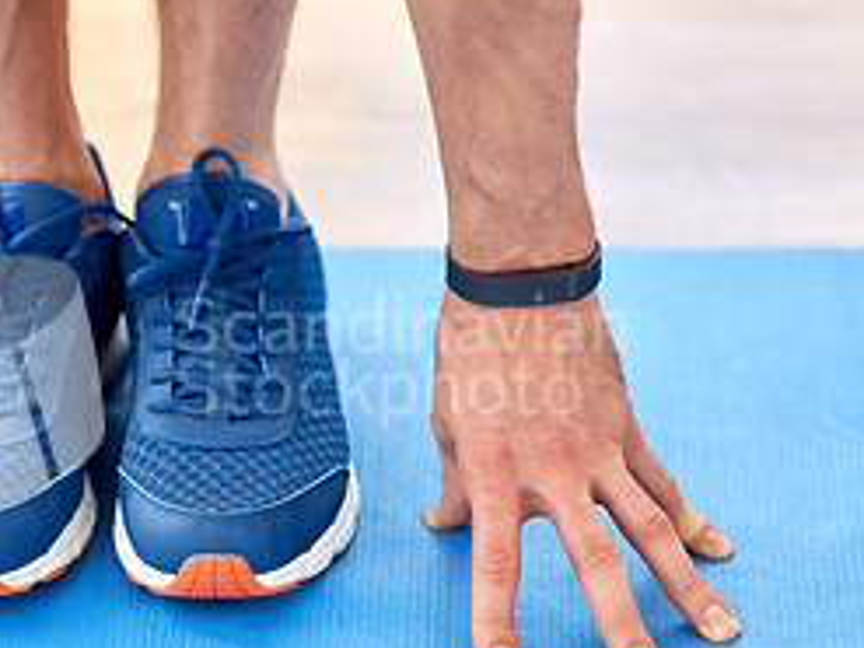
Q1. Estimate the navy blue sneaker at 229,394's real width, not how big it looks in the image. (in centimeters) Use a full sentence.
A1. Edge to edge, the navy blue sneaker at 229,394 spans 9.0 centimeters.

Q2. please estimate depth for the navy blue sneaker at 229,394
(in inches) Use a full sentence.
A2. From where the picture was taken, the navy blue sneaker at 229,394 is about 42.1 inches away.

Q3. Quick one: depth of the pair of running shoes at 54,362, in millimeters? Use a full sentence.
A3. The camera sees the pair of running shoes at 54,362 at a depth of 1107 millimeters.

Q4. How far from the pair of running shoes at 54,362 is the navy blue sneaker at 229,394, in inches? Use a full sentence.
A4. The Euclidean distance from the navy blue sneaker at 229,394 to the pair of running shoes at 54,362 measures 3.5 inches.

